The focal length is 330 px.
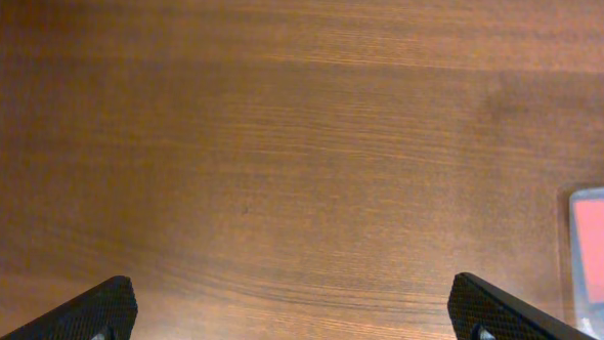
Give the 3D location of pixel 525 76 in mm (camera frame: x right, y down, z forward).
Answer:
(236, -99, 355)

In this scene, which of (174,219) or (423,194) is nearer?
(423,194)

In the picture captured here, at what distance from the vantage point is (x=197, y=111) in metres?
0.391

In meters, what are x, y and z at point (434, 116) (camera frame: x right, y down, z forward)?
(0.143, -0.058, 0.361)

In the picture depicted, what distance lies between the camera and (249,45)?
39.1 centimetres

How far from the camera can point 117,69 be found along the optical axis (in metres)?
0.407

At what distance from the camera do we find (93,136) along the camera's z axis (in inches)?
15.89

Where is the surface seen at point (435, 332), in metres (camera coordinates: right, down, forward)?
(0.139, 0.169, 0.344)

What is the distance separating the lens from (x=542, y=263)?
33.8 cm

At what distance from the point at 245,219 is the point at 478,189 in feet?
0.830

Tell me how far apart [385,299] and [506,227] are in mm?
145

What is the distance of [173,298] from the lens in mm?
376

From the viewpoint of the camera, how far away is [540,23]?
0.358 metres

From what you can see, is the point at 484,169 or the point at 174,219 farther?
the point at 174,219

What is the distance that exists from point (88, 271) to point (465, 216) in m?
0.437

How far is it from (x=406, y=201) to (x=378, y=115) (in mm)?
98

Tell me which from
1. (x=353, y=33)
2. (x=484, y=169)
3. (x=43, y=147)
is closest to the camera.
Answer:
(x=484, y=169)

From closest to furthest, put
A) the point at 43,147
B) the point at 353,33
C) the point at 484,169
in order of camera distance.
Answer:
the point at 484,169
the point at 353,33
the point at 43,147

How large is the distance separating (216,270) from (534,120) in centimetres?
38.0

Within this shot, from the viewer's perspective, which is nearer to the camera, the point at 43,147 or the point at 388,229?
the point at 388,229

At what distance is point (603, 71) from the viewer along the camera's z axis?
0.347 meters

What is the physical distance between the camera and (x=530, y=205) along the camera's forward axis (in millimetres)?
344

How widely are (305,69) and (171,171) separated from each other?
197 millimetres
